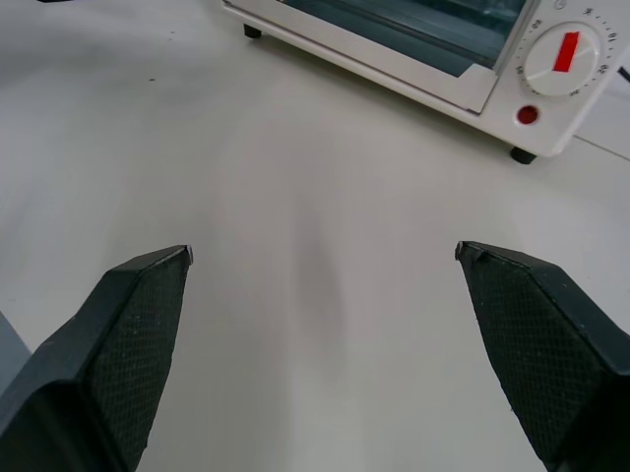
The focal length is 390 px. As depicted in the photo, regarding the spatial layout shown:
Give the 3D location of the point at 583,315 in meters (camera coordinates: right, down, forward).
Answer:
(0.046, 0.013, 0.064)

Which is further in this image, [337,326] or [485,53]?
[485,53]

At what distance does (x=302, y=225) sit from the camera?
22.0 centimetres

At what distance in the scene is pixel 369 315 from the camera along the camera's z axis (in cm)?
18.2

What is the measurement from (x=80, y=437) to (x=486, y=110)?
0.281 metres

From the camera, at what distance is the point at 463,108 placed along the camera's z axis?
0.276 m

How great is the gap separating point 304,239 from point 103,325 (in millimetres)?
154

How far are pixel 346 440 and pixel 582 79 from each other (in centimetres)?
23.8

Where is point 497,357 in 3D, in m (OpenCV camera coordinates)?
(0.041, 0.026, 0.083)

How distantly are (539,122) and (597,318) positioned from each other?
0.741 ft

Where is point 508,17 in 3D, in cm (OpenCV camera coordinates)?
(12.7, -14.0, 24.6)

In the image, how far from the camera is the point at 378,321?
7.06 inches

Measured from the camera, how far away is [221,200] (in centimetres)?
22.7

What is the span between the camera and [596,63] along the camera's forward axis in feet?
0.726

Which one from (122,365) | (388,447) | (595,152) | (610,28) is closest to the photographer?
(122,365)

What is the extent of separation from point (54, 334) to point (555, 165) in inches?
13.34

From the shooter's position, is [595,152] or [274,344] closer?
[274,344]

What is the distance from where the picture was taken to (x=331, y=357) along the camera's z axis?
0.166 metres

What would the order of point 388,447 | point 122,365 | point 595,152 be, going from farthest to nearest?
1. point 595,152
2. point 388,447
3. point 122,365

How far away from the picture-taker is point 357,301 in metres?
0.187

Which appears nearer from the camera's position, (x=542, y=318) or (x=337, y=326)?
(x=542, y=318)

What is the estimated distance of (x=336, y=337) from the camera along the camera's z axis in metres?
0.172

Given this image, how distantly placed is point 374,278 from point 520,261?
0.389 feet
